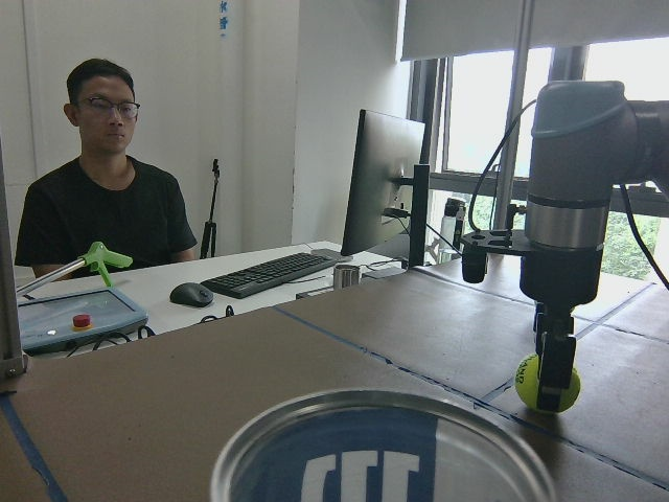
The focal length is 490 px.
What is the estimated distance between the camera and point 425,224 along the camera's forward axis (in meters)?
1.245

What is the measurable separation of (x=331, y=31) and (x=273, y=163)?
69.6 cm

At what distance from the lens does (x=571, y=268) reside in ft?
1.526

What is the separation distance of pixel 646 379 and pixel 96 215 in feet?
4.416

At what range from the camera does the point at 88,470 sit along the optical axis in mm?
415

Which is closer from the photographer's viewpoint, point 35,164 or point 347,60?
point 35,164

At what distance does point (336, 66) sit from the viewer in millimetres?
2420

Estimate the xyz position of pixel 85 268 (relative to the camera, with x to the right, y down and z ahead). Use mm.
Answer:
(-611, 35, 1189)

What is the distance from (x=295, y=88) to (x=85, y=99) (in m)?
1.120

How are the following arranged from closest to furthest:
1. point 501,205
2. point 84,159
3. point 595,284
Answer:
point 595,284, point 501,205, point 84,159

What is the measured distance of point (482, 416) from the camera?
52.6 centimetres

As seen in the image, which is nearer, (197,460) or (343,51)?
(197,460)

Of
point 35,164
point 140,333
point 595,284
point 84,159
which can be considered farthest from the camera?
point 35,164

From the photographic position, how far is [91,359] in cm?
61.6

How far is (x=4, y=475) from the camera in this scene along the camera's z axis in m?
0.403

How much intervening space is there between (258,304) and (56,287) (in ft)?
1.521

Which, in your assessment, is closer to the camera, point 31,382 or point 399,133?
point 31,382

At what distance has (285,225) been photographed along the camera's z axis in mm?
2437

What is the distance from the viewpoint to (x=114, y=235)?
4.634ft

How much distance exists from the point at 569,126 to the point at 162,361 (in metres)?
0.530

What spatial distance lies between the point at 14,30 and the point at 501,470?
93.53 inches

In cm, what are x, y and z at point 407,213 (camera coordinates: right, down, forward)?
(19.3, -10.7, 130.4)

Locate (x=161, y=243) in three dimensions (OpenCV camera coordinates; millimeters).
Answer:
(-538, -33, 1508)
